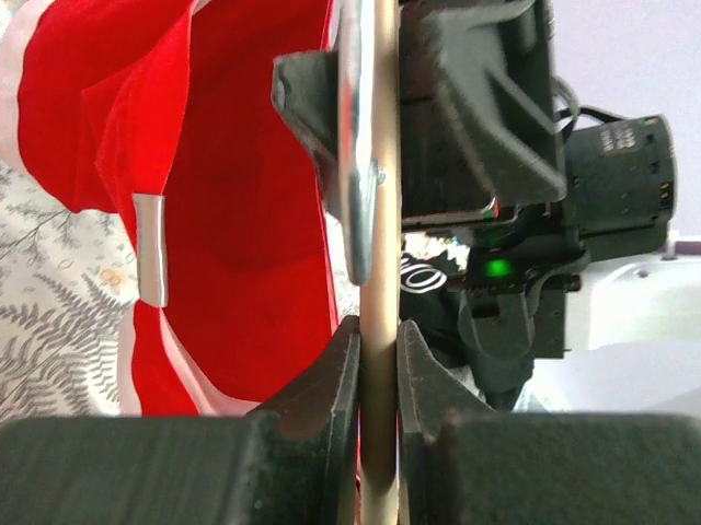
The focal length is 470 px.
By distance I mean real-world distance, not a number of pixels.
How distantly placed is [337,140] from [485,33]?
0.053m

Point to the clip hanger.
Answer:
[387, 131]

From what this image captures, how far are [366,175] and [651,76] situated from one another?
22.18 inches

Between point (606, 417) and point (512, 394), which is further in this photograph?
point (512, 394)

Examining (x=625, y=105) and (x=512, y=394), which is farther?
(x=512, y=394)

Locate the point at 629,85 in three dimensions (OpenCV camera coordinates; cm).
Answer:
(33.0, -21.0, 53.1)

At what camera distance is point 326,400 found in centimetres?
8.4

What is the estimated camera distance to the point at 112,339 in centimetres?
33.6

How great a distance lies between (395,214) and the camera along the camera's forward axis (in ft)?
0.397

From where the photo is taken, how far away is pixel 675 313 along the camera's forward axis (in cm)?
25.7

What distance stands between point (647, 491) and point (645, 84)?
24.89 inches

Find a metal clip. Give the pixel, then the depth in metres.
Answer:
[360, 208], 0.116 metres

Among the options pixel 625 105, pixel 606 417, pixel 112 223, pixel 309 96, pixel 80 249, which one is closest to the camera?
pixel 606 417

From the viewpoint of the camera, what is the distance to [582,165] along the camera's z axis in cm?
22.4

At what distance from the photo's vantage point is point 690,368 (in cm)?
65.0

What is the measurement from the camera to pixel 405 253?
1.852ft

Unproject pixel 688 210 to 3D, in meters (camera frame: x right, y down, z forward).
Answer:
(0.422, -0.065, 0.552)

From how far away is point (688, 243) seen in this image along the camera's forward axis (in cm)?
26.0

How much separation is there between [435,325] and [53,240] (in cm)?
38.2
